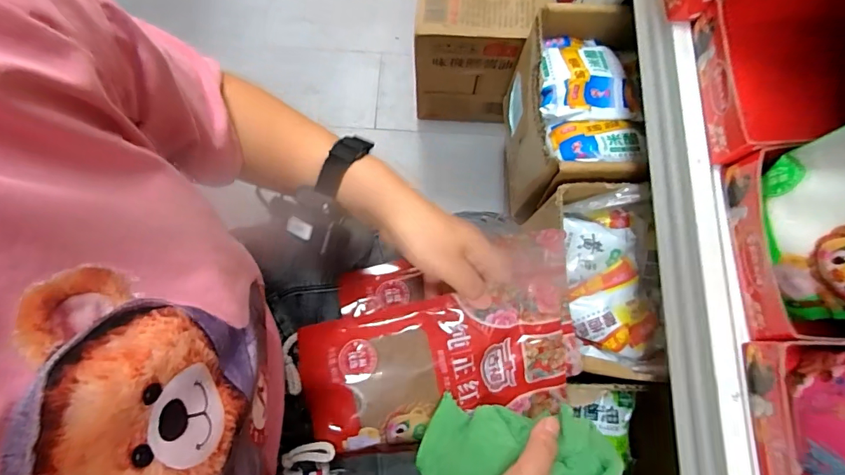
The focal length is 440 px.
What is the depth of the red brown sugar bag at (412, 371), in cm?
38.6
